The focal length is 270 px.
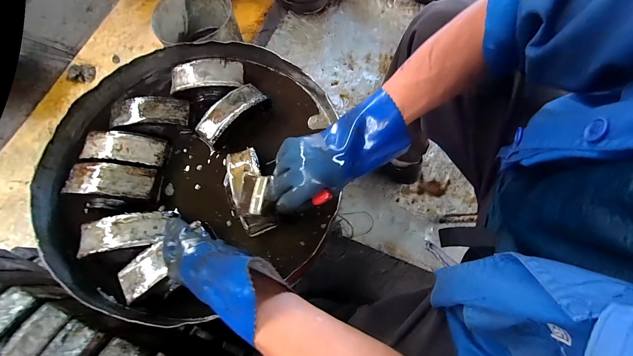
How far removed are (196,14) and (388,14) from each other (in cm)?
75.6

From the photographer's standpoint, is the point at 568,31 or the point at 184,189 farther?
the point at 184,189

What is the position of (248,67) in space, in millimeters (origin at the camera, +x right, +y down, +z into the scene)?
(-159, -260, 641)

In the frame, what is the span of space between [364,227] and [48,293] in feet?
2.42

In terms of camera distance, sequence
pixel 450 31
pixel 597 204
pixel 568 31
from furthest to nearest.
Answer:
pixel 450 31
pixel 568 31
pixel 597 204

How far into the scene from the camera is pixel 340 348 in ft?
0.89

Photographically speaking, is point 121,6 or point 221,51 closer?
point 221,51

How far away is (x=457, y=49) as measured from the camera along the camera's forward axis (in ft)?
1.07

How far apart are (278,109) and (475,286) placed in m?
0.49

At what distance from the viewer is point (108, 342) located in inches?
18.80

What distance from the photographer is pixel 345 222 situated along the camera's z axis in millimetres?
842

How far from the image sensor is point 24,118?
3.376ft

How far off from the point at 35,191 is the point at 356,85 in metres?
0.94

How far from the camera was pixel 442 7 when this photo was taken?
42.6cm

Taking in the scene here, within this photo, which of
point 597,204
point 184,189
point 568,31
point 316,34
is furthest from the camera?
point 316,34

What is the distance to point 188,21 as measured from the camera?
1066 millimetres

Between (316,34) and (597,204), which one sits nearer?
(597,204)

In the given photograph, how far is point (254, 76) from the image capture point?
0.64 metres

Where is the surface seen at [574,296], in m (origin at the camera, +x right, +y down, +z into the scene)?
(0.166, 0.076, 0.175)

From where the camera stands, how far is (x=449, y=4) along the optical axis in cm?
42.4

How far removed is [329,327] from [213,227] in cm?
32.0

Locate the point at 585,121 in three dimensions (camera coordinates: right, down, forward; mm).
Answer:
(228, -48, 232)

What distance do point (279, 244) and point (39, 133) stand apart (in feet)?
3.54
